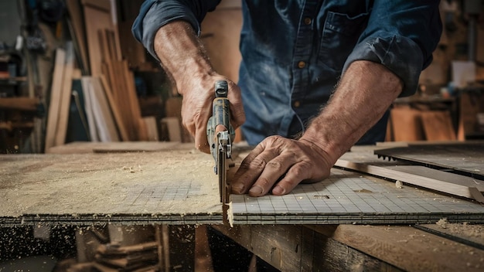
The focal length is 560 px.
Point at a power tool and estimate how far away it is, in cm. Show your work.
Location: (220, 137)
Endpoints: (219, 80), (225, 216)
Size in pixels = √((225 − 219)² + (216 − 80)²) = 136 px
Physical size ≈ 24.0 cm
Distance from the camera = focal length × physical size / size in pixels = 560 × 24.0 / 136 = 98.8 cm
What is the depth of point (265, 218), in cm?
87.1
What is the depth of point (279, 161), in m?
1.01
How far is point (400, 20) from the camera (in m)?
1.20
